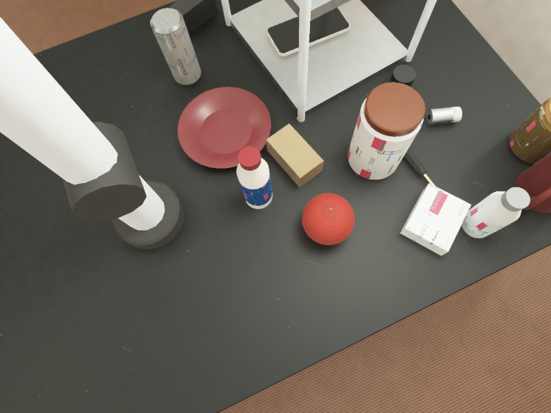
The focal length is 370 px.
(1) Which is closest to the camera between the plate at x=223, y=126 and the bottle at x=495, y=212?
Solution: the bottle
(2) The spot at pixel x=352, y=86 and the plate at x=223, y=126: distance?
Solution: 0.245 m
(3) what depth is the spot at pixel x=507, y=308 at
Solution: 1.252 m
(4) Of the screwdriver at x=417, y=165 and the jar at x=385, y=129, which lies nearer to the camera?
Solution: the jar
